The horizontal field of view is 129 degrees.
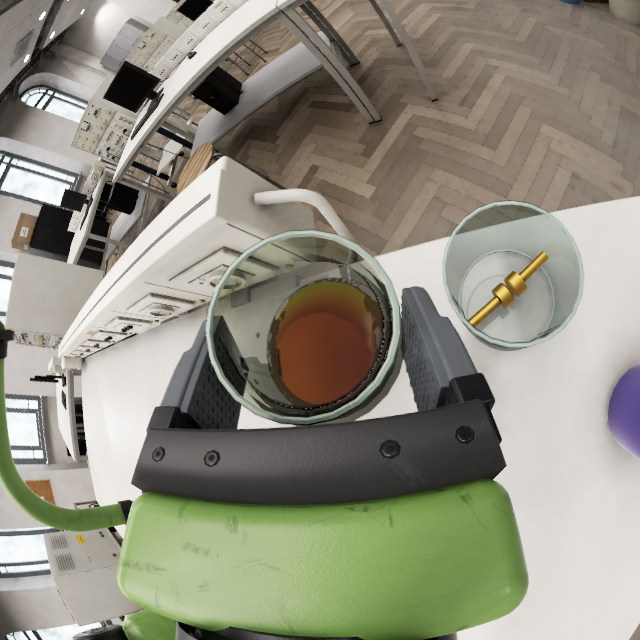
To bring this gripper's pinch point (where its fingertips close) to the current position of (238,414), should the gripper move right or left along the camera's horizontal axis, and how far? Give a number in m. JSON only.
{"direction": "left", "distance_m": 0.036}

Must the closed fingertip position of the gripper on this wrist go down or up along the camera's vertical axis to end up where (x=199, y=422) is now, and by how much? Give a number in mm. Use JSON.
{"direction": "down", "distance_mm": 30}

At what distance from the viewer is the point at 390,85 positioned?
4.364 feet

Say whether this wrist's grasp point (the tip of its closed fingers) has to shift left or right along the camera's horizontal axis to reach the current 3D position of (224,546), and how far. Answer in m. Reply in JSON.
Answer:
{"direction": "left", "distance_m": 0.018}

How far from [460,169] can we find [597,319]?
1224 millimetres

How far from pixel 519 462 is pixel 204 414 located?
0.246 m

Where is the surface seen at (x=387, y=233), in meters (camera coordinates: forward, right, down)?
(1.259, 0.315, -0.403)

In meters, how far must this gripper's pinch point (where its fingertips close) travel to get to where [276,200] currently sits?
0.164

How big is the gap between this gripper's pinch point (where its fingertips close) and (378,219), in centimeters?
129.3

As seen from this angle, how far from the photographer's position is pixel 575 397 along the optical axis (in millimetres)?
162

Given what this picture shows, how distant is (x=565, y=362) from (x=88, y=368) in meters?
1.611

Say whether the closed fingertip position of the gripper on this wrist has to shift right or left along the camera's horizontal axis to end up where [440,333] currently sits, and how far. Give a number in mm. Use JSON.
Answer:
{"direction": "right", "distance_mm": 42}

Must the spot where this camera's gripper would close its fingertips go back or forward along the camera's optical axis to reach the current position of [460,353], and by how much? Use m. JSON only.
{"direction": "back", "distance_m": 0.050}

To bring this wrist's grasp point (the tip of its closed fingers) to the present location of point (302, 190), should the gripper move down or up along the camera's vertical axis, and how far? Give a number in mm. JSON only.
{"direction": "up", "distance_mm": 124}

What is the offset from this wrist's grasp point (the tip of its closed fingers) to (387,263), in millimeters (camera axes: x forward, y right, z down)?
(146, 70, -63)

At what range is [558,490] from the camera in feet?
0.499

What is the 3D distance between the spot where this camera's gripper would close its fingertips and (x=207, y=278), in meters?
0.213

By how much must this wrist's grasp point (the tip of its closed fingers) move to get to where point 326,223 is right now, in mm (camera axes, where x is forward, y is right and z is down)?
(1336, 37, -524)

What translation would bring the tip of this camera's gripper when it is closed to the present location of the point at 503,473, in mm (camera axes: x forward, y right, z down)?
(55, 162, 128)

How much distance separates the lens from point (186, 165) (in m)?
1.288
